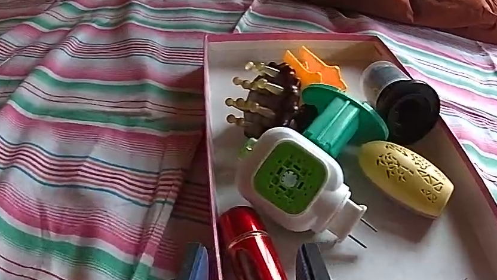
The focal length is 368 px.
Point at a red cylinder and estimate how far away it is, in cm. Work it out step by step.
Location: (258, 276)
Endpoints: (235, 276), (278, 258)
Size in the image = sqrt((278 - 235)**2 + (276 - 258)**2) = 47 px
Actual size ~ 2.5 cm
Depth = focal length * actual size / size in the image = 368 * 2.5 / 47 = 19.6 cm
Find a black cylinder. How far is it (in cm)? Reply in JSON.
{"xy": [406, 102], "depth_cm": 26.9}
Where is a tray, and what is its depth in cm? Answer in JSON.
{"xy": [493, 210], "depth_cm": 21.1}
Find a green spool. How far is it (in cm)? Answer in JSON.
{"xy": [340, 120], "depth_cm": 25.4}
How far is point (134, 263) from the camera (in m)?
0.207
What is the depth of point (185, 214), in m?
0.238
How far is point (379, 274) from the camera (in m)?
0.208
